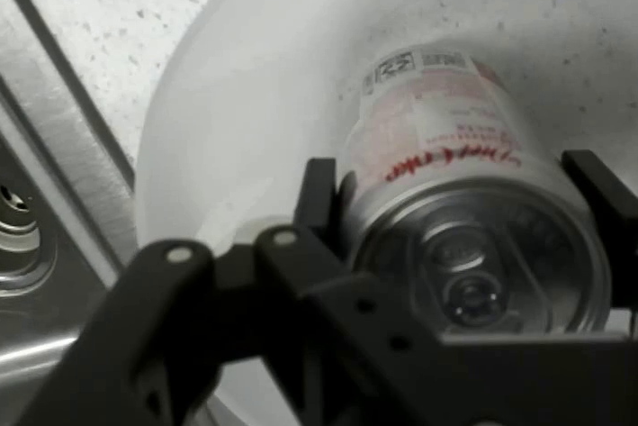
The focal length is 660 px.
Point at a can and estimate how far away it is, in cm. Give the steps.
Location: (468, 222)
Endpoints: (342, 195), (572, 185)
Span in the image = sqrt((572 - 342)^2 + (195 - 185)^2) = 230 px
Physical span ≈ 4.9 cm
Depth = focal length * physical span / span in the image = 660 * 4.9 / 230 = 14.1 cm
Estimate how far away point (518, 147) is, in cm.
14.4
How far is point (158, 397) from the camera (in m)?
0.091
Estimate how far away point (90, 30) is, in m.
0.255
